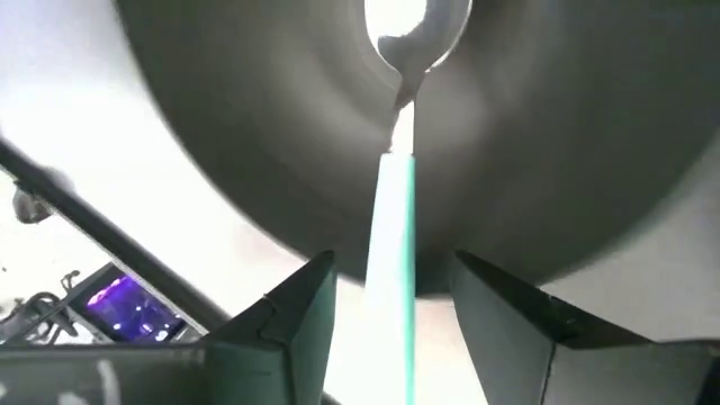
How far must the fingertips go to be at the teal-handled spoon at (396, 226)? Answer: 1.3 cm
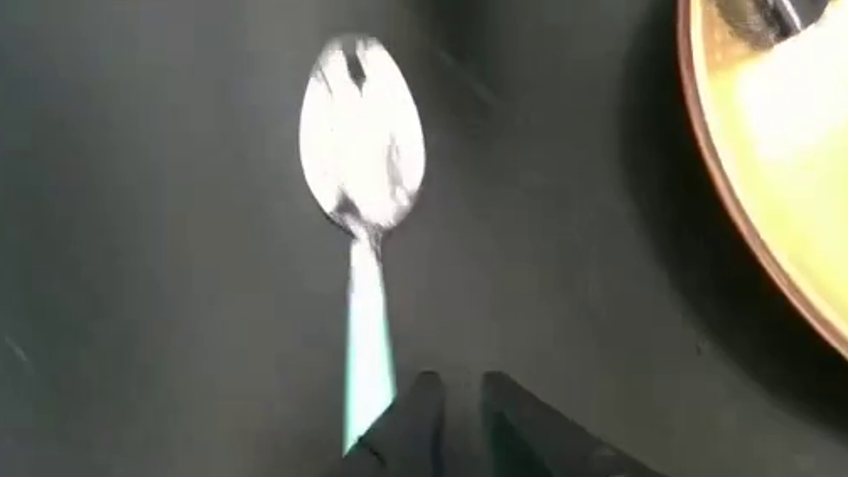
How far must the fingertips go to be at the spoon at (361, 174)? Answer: 9.4 cm
